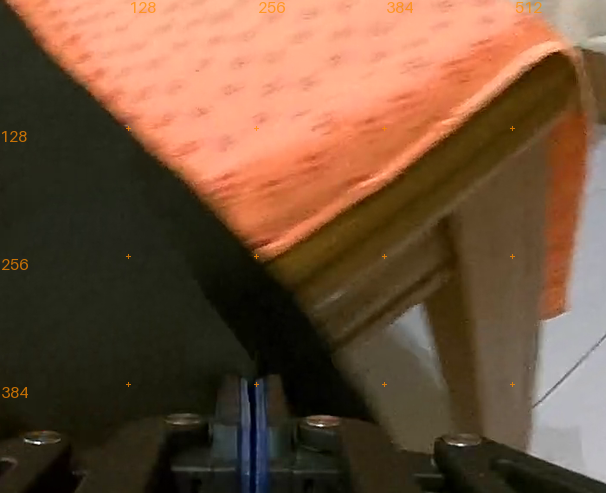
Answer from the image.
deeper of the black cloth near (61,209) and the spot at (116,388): black cloth near (61,209)
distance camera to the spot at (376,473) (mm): 81
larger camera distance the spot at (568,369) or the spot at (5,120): spot at (568,369)
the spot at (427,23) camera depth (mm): 250
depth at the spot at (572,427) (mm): 819
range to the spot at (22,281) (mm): 226
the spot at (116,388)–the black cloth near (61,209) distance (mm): 78
